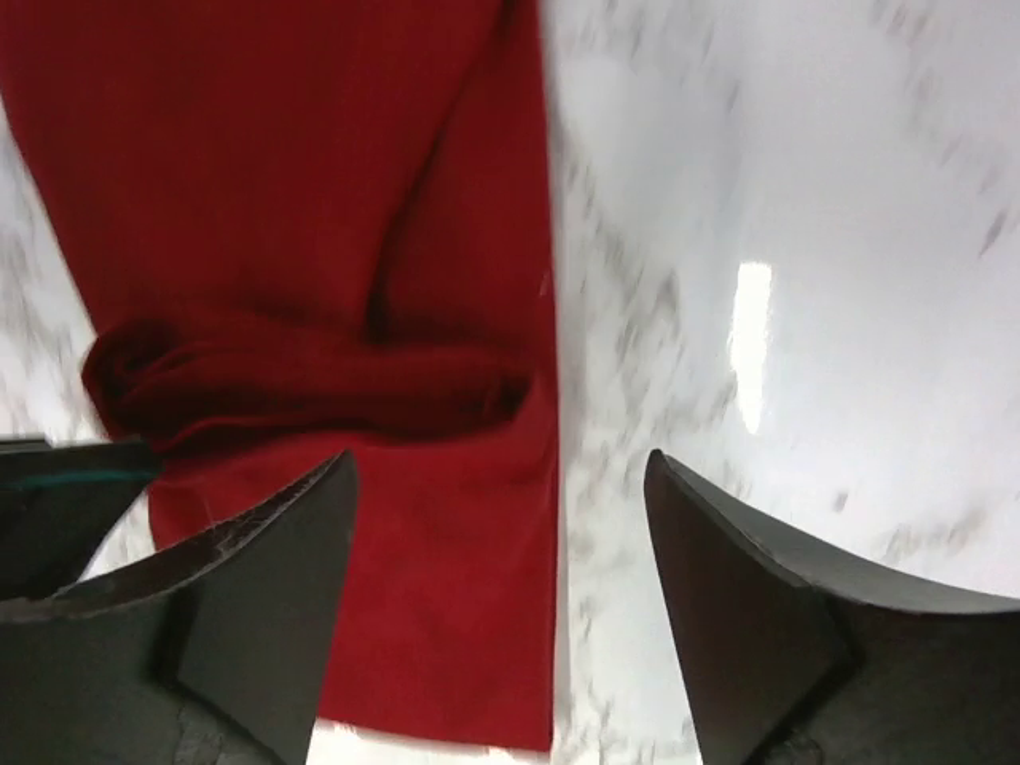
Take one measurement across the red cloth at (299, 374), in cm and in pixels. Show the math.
True size ≈ 17.6 cm
Endpoints: (85, 374), (555, 374)
Size in pixels = 555 - 85 = 470 px
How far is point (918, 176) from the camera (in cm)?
18.1
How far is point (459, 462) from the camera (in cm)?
22.4
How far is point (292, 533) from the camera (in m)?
0.105
